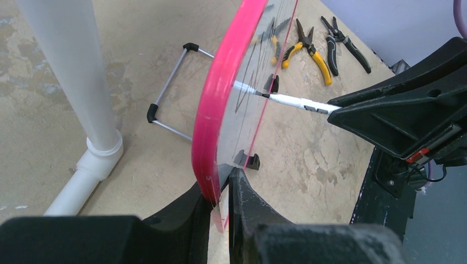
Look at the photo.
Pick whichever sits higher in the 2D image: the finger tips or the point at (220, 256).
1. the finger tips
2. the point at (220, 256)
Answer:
1
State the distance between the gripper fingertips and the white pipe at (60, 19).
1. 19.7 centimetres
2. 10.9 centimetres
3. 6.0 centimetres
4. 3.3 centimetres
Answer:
2
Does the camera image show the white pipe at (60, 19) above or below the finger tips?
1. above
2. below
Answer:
1
